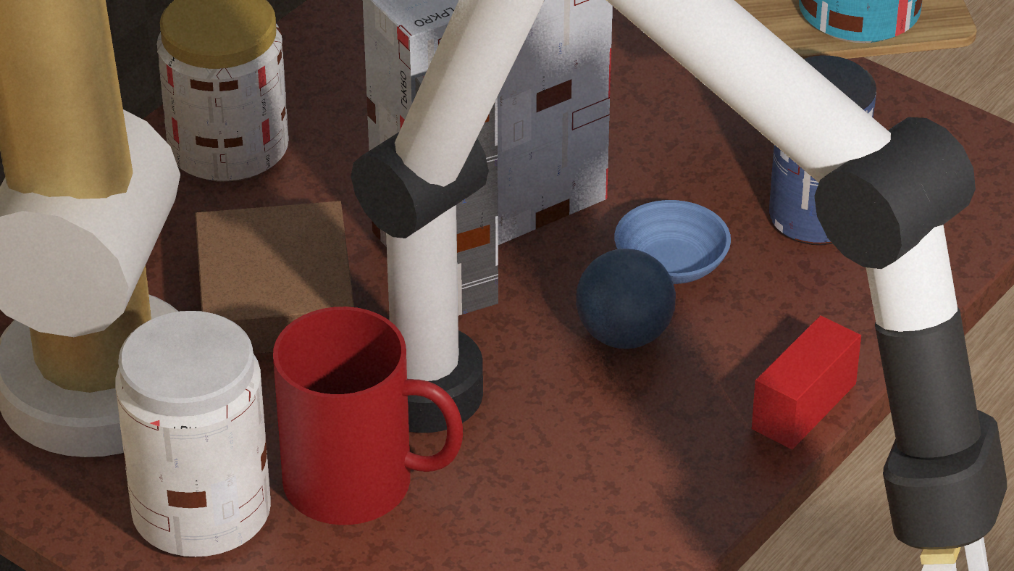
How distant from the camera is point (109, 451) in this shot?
1877mm

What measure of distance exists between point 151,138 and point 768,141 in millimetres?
503

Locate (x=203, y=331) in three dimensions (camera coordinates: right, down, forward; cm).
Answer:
(-18.4, 2.8, 177.0)

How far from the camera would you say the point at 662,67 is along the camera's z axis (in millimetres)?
2188

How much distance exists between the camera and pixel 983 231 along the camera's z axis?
2.048 meters

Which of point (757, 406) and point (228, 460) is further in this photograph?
point (757, 406)

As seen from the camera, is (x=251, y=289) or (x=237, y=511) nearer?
(x=237, y=511)

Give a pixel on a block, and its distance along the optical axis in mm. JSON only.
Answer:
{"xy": [805, 382], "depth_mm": 1869}

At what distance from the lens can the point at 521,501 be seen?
1853 mm

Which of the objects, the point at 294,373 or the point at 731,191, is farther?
the point at 731,191

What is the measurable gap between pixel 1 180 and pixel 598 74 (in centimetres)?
59.6

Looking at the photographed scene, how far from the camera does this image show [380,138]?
197.2 centimetres

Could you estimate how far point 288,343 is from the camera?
181.5cm

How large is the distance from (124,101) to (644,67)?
494mm

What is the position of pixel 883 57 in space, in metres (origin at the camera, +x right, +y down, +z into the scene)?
(0.431, -0.261, 3.345)

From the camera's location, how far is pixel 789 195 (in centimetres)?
201.3

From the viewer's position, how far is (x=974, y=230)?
2048mm

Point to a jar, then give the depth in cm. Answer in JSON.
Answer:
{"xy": [223, 87], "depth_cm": 202.5}

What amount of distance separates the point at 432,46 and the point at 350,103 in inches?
10.96
